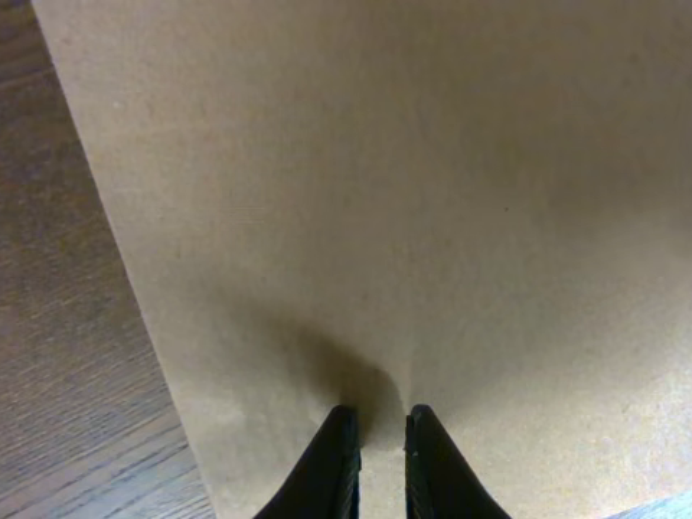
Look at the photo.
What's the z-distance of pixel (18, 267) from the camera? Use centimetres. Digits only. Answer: 18.7
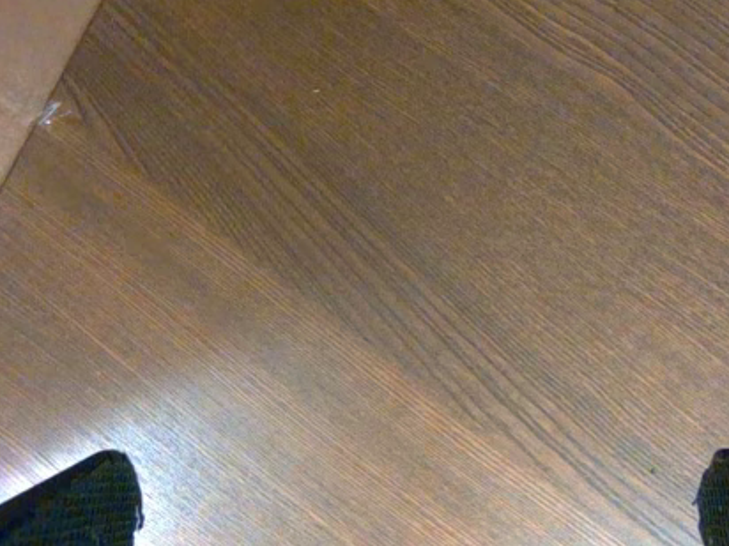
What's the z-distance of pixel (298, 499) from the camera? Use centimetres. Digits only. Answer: 32.2
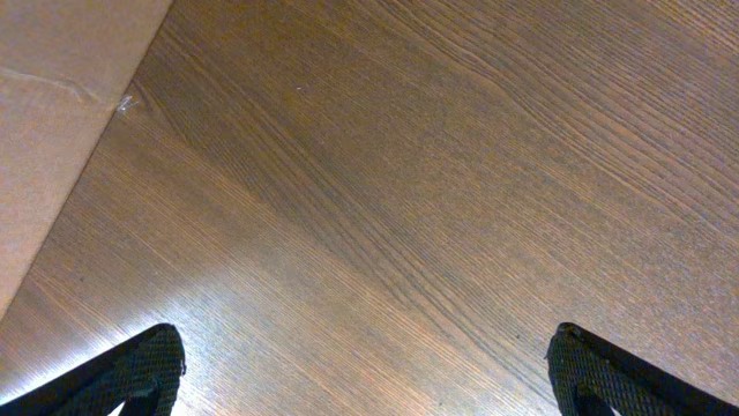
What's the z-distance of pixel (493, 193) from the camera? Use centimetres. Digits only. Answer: 27.8
